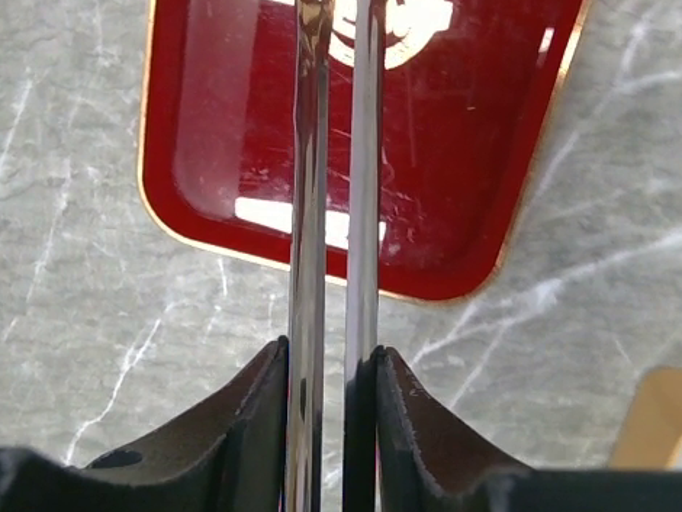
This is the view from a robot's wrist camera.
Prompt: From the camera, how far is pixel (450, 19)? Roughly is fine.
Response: 0.24 metres

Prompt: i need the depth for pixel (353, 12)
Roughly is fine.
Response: 0.24 metres

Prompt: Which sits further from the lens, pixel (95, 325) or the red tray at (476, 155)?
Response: pixel (95, 325)

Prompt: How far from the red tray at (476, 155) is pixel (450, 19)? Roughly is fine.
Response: 0.06 metres

